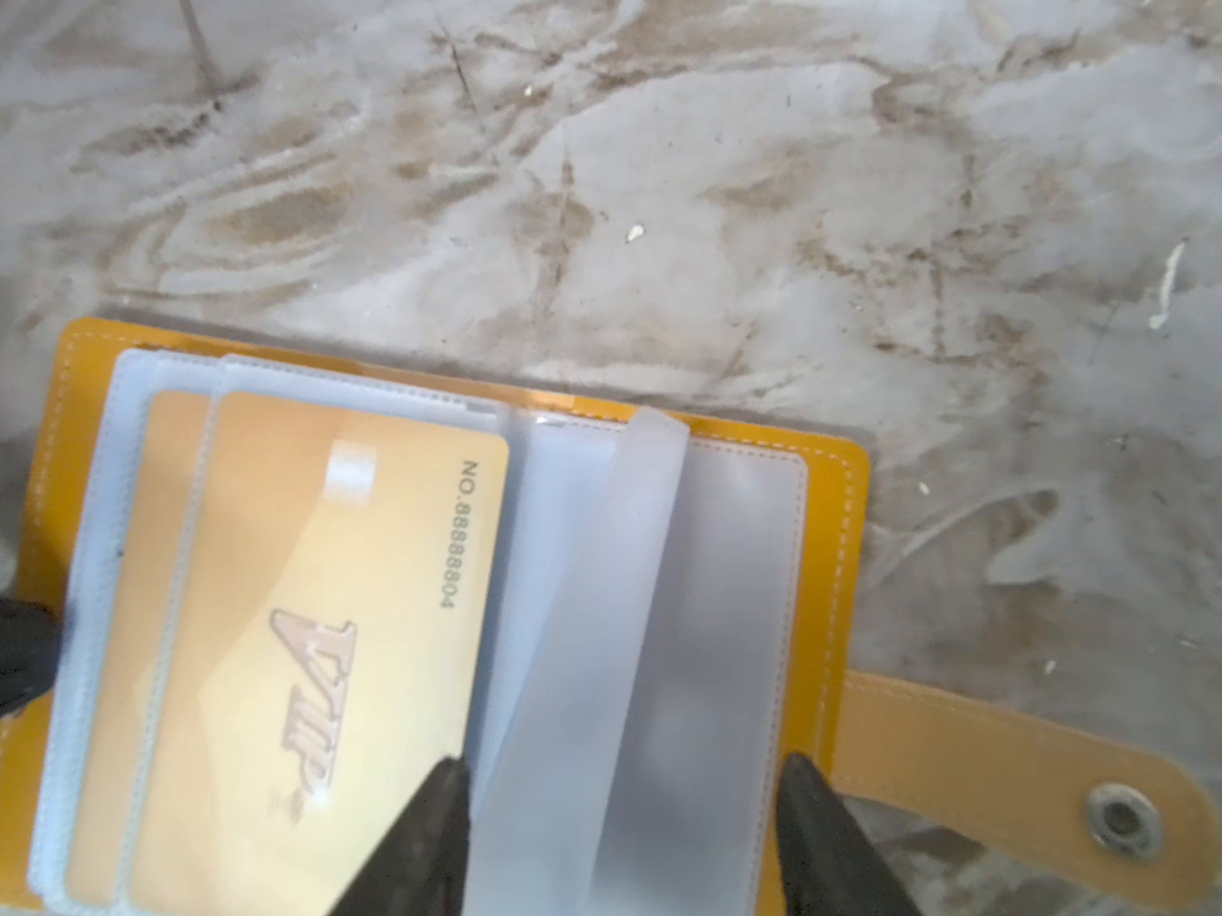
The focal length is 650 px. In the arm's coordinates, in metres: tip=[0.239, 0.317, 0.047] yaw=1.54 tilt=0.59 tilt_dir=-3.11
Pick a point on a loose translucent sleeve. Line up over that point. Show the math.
Loose translucent sleeve: at (583, 614)
Spot straight below the gripper: (620, 750)
Gap right in the image ≈ -0.007 m
Gap up in the image ≈ 0.021 m
Image right, in the arm's axes = (cos(yaw), sin(yaw)) = (cos(1.54), sin(1.54)) = (0.031, 1.000)
Image up, in the arm's axes = (-sin(yaw), cos(yaw)) = (-1.000, 0.031)
Move = gap right × image right + gap up × image up = -0.007 × (0.031, 1.000) + 0.021 × (-1.000, 0.031) = (-0.021, -0.006) m
Goal = tip + move = (0.239, 0.317) + (-0.021, -0.006) = (0.218, 0.311) m
Distance to move = √((-0.021)² + (-0.006)²) = 0.022 m
Already lined up (within 0.02 m)? 0.022 ≥ 0.02, so no
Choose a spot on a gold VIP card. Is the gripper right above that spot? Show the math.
Gold VIP card: at (315, 653)
Spot straight below the gripper: (620, 750)
Gap right in the image ≈ -0.054 m
Gap up in the image ≈ 0.014 m
Image right, in the arm's axes = (cos(yaw), sin(yaw)) = (cos(1.54), sin(1.54)) = (0.031, 1.000)
Image up, in the arm's axes = (-sin(yaw), cos(yaw)) = (-1.000, 0.031)
Move = gap right × image right + gap up × image up = -0.054 × (0.031, 1.000) + 0.014 × (-1.000, 0.031) = (-0.016, -0.054) m
Goal = tip + move = (0.239, 0.317) + (-0.016, -0.054) = (0.223, 0.263) m
Distance to move = √((-0.016)² + (-0.054)²) = 0.056 m
Lined up (within 0.02 m)? 0.056 ≥ 0.02, so no
